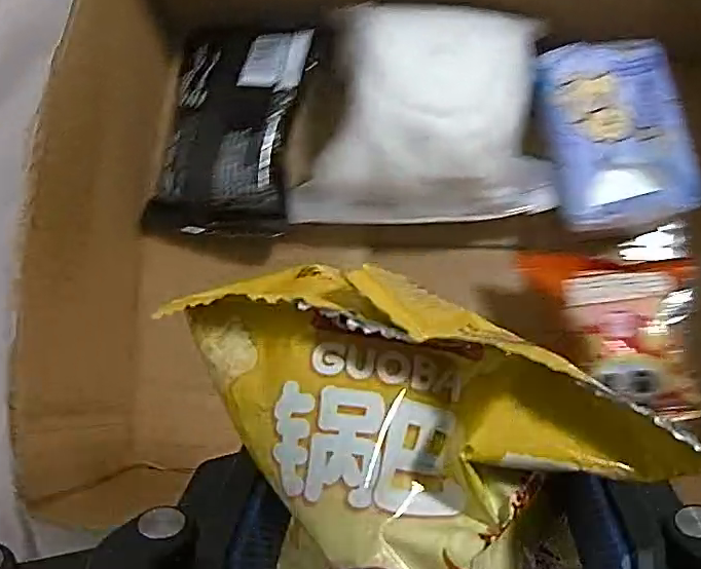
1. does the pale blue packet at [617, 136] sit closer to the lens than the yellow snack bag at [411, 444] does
nope
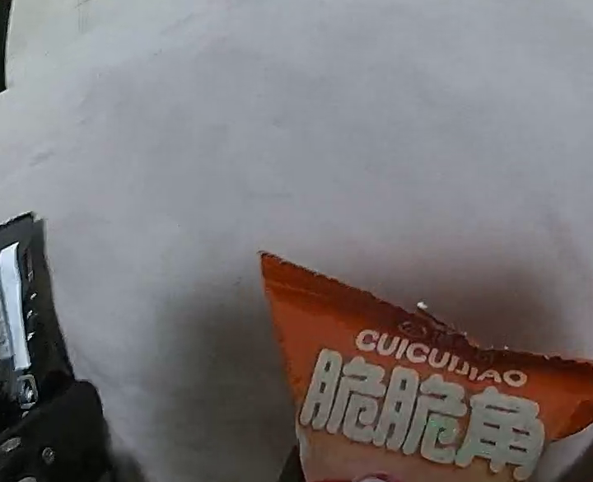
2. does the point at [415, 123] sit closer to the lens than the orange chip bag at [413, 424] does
nope
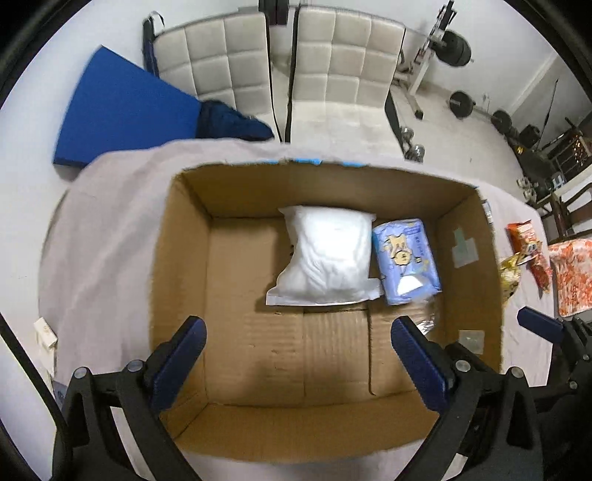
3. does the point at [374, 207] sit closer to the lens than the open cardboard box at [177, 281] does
nope
